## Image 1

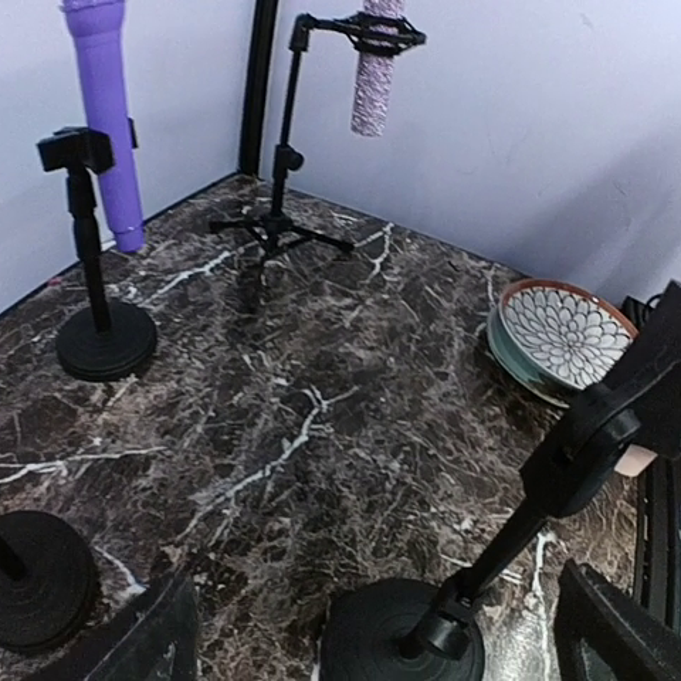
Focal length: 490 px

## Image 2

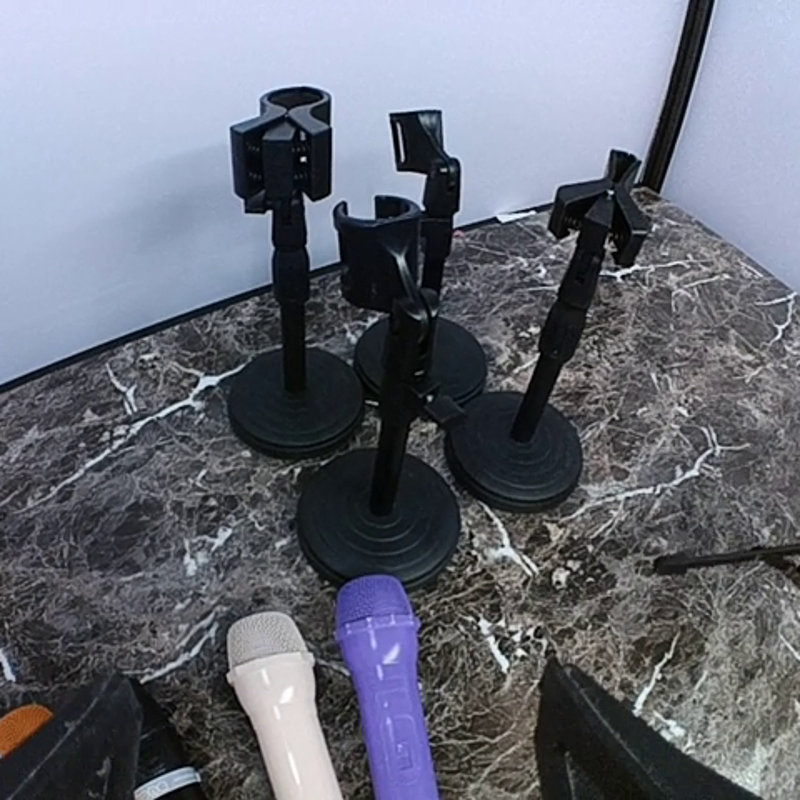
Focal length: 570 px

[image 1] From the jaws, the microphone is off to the left as seen in the photo.
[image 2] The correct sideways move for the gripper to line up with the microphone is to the left.
